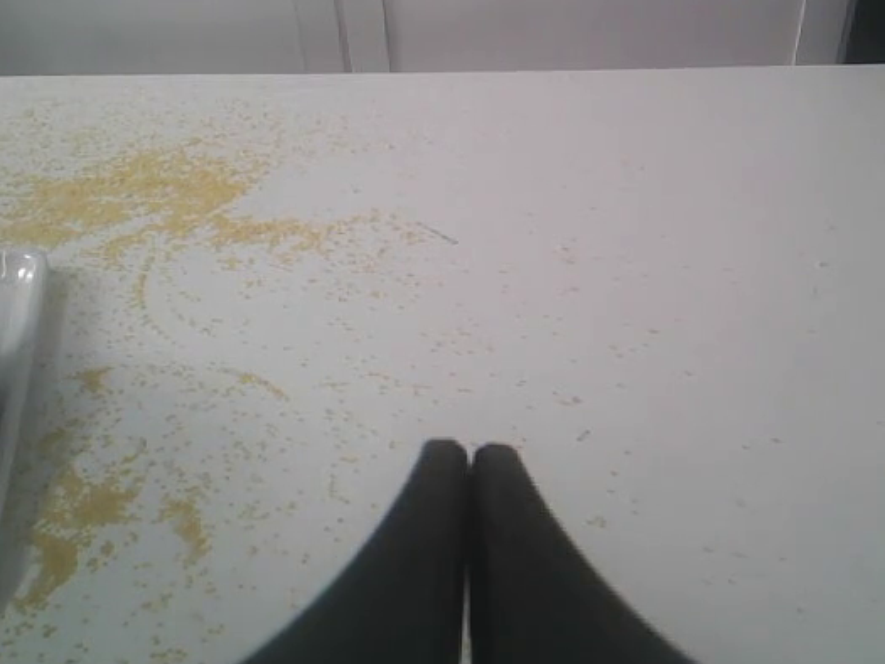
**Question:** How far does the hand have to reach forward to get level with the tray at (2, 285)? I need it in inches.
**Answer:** 13.5 inches or so.

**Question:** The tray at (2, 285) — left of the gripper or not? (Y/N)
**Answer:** Y

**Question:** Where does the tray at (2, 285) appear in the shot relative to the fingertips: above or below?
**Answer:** In the shot, the tray at (2, 285) is above the fingertips.

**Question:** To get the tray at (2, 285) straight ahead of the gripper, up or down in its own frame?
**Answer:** The gripper should go down.

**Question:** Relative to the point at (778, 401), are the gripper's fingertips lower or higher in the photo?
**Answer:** The gripper's fingertips are lower in the photo.

